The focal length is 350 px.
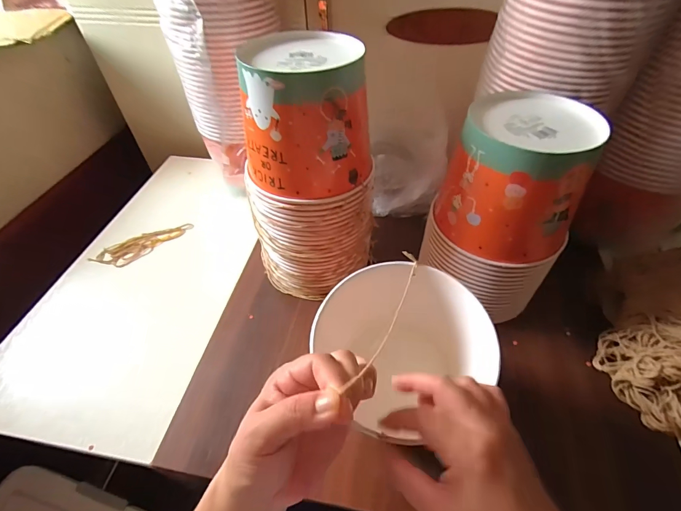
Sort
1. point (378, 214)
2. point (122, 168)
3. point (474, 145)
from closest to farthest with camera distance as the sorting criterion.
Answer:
point (474, 145), point (378, 214), point (122, 168)

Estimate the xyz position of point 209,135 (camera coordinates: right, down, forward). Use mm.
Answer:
(-219, -201, 585)

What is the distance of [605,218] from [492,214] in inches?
11.97

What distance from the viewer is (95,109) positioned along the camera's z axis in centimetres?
99.0

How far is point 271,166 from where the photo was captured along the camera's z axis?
388 mm

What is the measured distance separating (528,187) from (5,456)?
1072 mm

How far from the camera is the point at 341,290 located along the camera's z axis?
0.35 metres

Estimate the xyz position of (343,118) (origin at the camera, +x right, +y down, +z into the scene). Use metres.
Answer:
(0.003, -0.139, 0.356)

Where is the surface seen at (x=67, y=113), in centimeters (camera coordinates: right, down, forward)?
(-73.3, -38.1, 94.1)

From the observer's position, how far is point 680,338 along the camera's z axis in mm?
401

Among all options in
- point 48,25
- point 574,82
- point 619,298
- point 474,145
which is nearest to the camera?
point 474,145

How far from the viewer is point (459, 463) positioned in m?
0.22

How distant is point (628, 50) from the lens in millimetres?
356

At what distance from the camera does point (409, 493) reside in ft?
0.78

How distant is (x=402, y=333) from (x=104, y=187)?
84.7 cm

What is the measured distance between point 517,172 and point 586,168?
0.06 meters

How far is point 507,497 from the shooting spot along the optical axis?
0.20m

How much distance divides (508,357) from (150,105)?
3.184 ft

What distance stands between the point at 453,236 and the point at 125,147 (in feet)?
2.92

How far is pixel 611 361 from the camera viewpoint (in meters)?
0.43

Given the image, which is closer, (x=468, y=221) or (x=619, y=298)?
(x=468, y=221)

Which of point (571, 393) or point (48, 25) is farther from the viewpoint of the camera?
point (48, 25)
